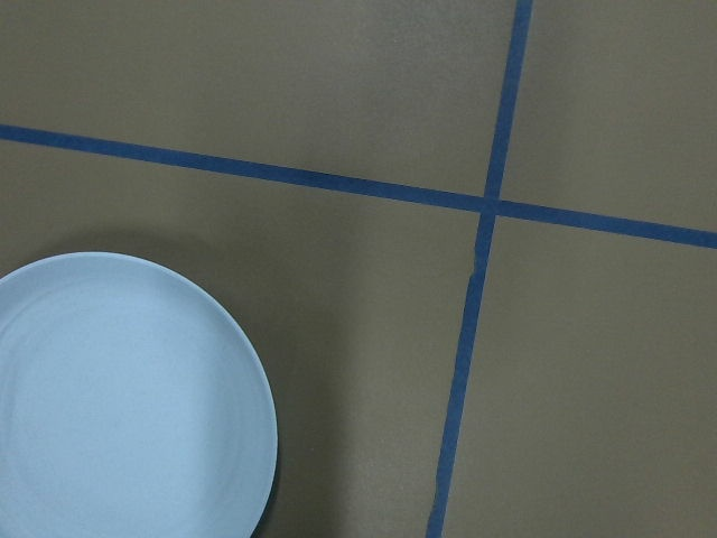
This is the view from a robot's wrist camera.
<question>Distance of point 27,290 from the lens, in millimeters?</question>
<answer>330 mm</answer>
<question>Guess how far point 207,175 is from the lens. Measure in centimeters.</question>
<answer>34.1 cm</answer>
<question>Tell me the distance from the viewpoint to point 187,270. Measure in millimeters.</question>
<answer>346 mm</answer>
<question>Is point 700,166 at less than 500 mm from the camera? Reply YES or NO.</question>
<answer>YES</answer>
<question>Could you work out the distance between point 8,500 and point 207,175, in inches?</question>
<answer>10.0 in</answer>
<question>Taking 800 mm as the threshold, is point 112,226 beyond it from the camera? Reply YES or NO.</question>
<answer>NO</answer>
